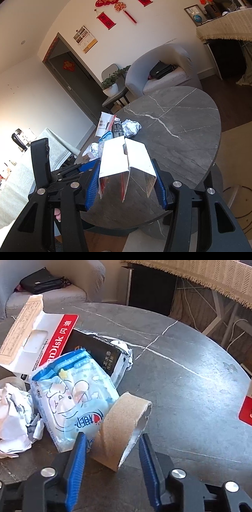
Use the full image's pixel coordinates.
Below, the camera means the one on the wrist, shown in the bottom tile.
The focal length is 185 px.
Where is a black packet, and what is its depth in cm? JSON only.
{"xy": [99, 355], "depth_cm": 15.5}
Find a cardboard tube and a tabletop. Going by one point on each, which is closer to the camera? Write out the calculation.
Cardboard tube: at (123, 429), depth ≈ 11.5 cm
Tabletop: at (189, 402), depth ≈ 18.1 cm
Depths: 11.5 < 18.1
Answer: cardboard tube
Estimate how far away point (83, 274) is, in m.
0.969
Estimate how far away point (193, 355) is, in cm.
24.9
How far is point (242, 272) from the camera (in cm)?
50.3
